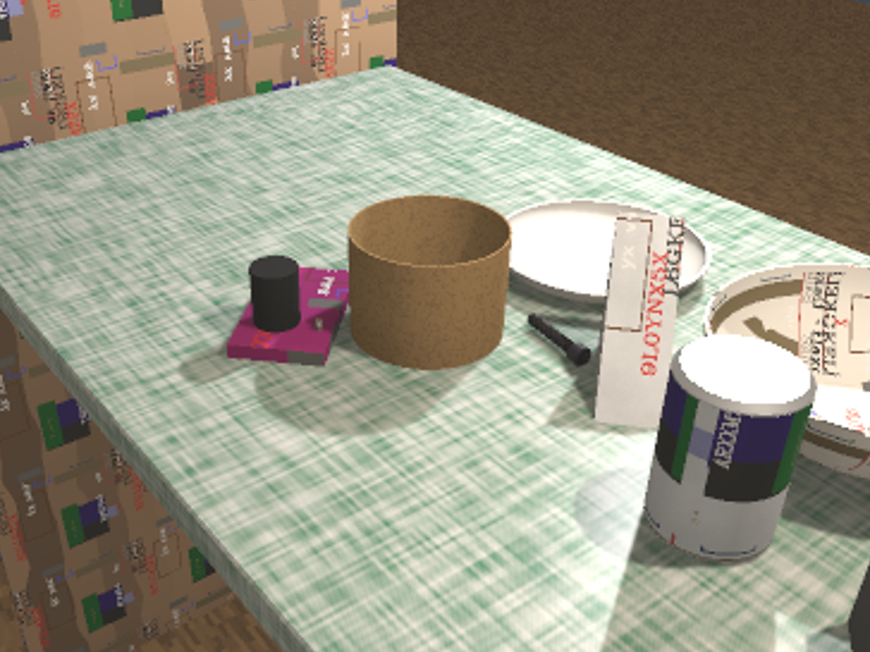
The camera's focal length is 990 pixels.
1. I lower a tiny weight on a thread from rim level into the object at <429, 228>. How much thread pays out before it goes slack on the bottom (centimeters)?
~8 centimetres
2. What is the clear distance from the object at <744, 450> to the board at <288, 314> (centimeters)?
~25 centimetres
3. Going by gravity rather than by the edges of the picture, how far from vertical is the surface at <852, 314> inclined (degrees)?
~38°
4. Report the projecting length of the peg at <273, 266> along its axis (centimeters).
~5 centimetres
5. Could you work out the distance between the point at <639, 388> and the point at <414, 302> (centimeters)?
~16 centimetres
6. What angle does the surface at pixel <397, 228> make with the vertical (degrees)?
~0°
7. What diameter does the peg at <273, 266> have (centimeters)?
~4 centimetres
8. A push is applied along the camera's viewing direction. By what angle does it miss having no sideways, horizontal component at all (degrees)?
~59°
